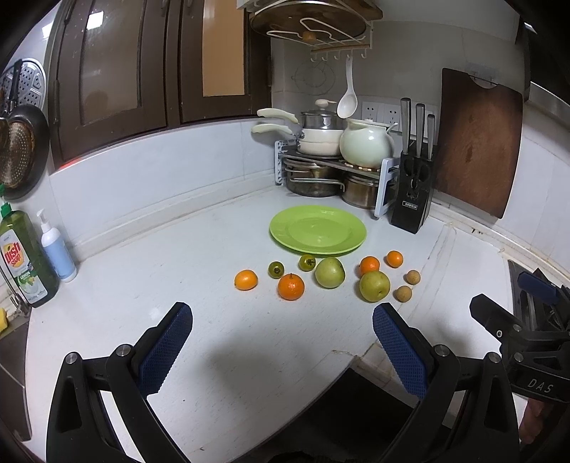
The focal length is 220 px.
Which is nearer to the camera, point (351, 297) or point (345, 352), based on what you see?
point (345, 352)

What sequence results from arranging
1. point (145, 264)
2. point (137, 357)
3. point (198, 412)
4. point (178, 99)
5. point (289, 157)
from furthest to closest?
point (289, 157) → point (178, 99) → point (145, 264) → point (198, 412) → point (137, 357)

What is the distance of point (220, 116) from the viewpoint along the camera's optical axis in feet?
2.012

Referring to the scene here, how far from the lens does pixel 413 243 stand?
0.462 meters

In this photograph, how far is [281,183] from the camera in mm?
792

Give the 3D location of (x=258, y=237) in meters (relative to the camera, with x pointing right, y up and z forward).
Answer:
(-0.054, 0.010, 0.490)

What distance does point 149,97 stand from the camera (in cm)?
43.1

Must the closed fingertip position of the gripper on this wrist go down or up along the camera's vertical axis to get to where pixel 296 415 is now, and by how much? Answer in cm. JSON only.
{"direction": "down", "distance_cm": 15.5}

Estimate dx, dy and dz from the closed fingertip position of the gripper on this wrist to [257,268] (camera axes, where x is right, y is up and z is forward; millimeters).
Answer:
(-47, -14, 270)

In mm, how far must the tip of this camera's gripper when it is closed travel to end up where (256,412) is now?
165

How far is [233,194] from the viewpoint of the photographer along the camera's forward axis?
2.254 feet

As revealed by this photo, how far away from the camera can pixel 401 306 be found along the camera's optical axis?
30.9cm

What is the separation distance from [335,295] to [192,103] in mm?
648

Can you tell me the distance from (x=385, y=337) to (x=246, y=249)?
38.7 centimetres

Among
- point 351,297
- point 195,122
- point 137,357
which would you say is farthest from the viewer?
point 195,122

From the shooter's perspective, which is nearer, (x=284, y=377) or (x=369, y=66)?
(x=284, y=377)

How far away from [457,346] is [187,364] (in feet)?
1.280

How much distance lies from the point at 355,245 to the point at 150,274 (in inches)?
16.39

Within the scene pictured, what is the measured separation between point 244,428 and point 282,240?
13.43 inches

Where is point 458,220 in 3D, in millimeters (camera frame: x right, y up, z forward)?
(551, 66, 522)

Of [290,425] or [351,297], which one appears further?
[351,297]

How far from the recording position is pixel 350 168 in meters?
0.544

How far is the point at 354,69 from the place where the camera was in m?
0.561

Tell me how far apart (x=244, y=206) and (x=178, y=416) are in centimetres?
55.7

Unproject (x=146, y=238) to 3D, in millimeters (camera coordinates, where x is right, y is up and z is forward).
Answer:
(-353, 9, 493)

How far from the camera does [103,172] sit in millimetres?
391

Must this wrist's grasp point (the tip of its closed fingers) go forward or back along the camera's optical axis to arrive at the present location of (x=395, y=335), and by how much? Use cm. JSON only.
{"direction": "back", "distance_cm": 5.1}
